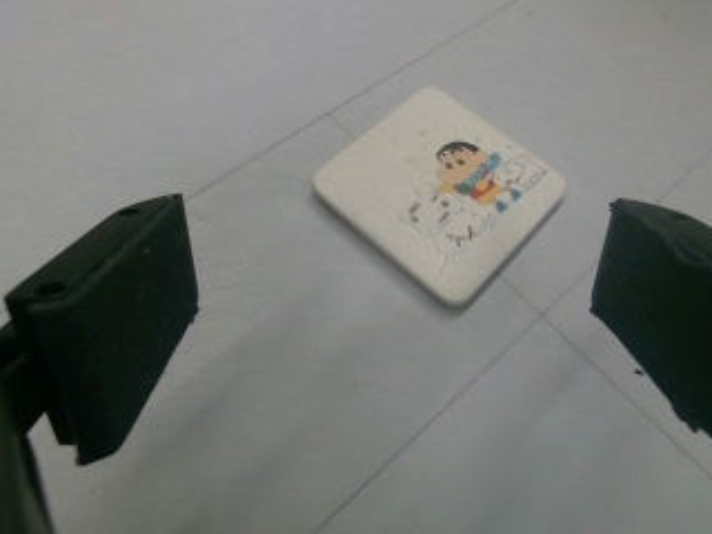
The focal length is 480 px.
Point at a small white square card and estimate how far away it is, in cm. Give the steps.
Position in the image: (439, 188)
Edge pixels: (371, 128), (512, 247)
Apparent size = sqrt((512 - 371)**2 + (247 - 128)**2) = 185 px
Actual size ~ 5.6 cm
Distance = focal length * actual size / apparent size = 480 * 5.6 / 185 = 14.5 cm
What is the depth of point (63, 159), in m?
0.148
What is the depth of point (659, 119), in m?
0.165
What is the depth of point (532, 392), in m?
0.122
